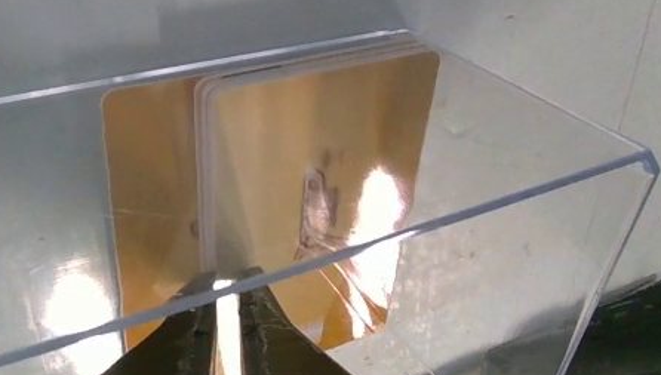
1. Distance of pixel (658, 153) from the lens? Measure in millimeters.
240
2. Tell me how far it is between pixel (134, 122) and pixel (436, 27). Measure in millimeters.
74
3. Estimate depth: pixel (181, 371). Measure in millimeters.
85
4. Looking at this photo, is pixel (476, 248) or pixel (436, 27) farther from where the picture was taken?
pixel (476, 248)
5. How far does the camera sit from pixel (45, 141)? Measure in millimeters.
116
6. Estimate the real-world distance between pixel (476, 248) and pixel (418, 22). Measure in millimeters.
83
